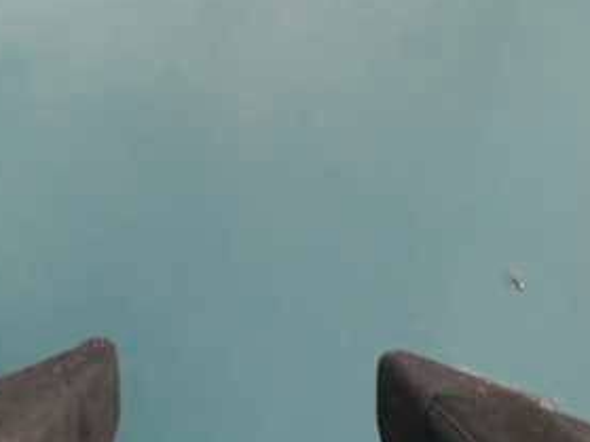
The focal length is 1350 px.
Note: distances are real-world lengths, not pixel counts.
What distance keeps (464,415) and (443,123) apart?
5.36 inches

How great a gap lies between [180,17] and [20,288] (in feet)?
0.200

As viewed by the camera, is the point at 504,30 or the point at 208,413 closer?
the point at 208,413

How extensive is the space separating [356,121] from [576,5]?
0.165ft

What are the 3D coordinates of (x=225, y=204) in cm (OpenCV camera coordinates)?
(-1.2, -0.3, 23.7)

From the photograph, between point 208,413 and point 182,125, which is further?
point 182,125

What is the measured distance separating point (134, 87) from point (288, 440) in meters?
0.071

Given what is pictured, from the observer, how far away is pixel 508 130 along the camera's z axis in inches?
9.78

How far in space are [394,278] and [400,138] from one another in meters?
0.027

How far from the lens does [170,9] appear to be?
0.830ft

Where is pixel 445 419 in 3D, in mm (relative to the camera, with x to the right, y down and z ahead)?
(13, 17, 118)

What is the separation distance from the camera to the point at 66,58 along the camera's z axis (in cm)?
24.6

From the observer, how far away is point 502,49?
0.256 metres

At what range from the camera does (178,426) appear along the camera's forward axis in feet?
0.718

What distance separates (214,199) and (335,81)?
33 mm

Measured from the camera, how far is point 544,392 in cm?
22.7

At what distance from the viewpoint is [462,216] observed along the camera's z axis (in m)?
0.240

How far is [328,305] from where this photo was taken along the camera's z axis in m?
0.230

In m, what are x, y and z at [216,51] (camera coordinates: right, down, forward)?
(-0.014, -0.031, 0.250)

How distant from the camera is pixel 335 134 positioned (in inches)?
9.63
